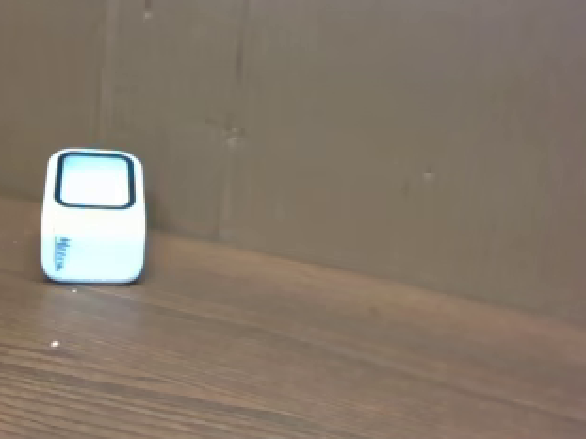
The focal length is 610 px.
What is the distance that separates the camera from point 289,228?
0.64 meters

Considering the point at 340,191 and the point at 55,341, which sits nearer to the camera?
the point at 55,341

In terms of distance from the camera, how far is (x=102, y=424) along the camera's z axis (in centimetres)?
35.9

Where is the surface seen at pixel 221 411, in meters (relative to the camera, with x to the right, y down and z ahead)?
(-0.047, 0.126, 0.393)

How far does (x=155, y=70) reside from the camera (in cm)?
61.3

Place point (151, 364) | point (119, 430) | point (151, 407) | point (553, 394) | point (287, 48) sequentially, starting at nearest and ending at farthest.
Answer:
point (119, 430), point (151, 407), point (151, 364), point (553, 394), point (287, 48)

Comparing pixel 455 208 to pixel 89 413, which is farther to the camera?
pixel 455 208

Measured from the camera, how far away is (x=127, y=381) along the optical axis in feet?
1.32

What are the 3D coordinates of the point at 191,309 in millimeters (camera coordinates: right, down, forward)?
(-87, 77, 511)

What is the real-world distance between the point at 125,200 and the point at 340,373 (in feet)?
0.78

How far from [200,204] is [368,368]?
267mm

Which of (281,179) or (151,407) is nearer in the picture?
(151,407)

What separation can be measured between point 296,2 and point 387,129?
141mm

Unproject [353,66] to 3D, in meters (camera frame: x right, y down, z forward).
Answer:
(0.052, -0.138, 0.579)

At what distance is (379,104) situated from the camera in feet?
1.92

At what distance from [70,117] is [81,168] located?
12.3cm

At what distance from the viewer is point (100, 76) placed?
62.4 centimetres

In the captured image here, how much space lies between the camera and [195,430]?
1.222 feet

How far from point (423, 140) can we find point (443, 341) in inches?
7.23

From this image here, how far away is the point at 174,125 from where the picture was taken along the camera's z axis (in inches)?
24.68

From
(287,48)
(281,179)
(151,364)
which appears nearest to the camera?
(151,364)

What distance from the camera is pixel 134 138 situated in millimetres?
639

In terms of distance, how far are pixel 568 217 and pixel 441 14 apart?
21.3cm
